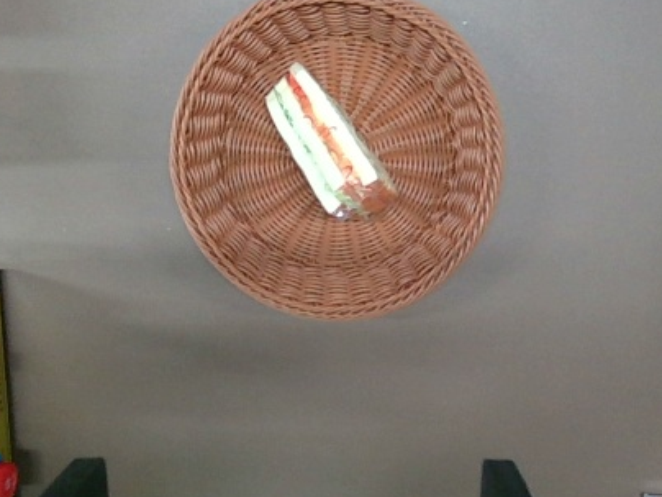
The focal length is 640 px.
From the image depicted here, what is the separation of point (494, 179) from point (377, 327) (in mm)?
193

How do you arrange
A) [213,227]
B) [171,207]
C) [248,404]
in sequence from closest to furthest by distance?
[213,227] → [171,207] → [248,404]

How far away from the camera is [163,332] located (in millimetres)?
660

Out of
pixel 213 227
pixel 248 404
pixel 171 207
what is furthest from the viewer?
pixel 248 404

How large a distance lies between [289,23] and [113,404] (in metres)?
0.429

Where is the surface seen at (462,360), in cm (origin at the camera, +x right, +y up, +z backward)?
(13.8, -11.7, -65.9)

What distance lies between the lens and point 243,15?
539mm

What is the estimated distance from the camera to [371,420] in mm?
676

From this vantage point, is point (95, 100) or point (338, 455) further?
point (338, 455)

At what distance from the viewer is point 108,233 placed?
2.098 feet

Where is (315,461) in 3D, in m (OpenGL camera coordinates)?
(-0.017, -0.233, -0.688)

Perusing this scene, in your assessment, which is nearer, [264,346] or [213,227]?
[213,227]

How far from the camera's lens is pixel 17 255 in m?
0.647

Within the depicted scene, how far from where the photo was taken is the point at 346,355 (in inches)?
26.01

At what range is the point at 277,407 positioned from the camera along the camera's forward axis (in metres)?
0.675

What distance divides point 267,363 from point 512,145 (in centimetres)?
33.0

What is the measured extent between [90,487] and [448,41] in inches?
18.97

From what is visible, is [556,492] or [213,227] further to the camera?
[556,492]

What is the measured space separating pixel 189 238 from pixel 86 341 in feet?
0.520

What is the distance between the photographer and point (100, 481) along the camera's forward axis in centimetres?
14.4

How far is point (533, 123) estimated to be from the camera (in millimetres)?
606

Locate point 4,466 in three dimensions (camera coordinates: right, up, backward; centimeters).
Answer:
(-32.7, -21.9, -63.5)

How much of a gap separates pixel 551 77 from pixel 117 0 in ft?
1.342
